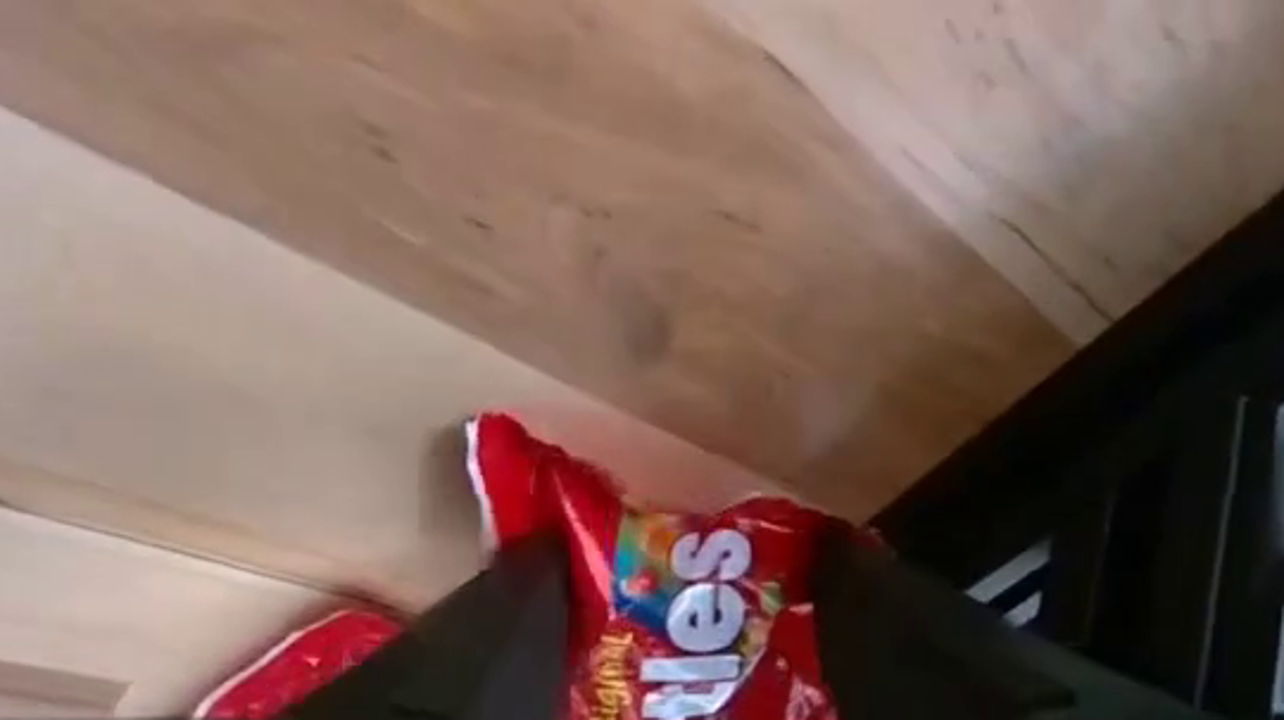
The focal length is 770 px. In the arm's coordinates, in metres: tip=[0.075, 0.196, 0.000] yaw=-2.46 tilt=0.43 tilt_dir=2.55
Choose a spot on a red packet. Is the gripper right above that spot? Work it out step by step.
Red packet: pixel (678, 642)
Where the gripper would land: (698, 558)
Offset right in the image ≈ -0.005 m
Offset up in the image ≈ -0.006 m
Image right, in the arm's axes = (cos(yaw), sin(yaw)) = (cos(-2.46), sin(-2.46)) = (-0.777, -0.630)
Image up, in the arm's axes = (-sin(yaw), cos(yaw)) = (0.630, -0.777)
Move = offset right · image right + offset up · image up = -0.005 · (-0.777, -0.630) + (-0.006) · (0.630, -0.777) = (0.000, 0.008) m
Target = tip + move = (0.075, 0.196) + (0.000, 0.008) = (0.075, 0.204) m
Length of the move = √(0.000² + 0.008²) = 0.008 m
Lined up (within 0.02 m)? 0.008 < 0.02, so yes
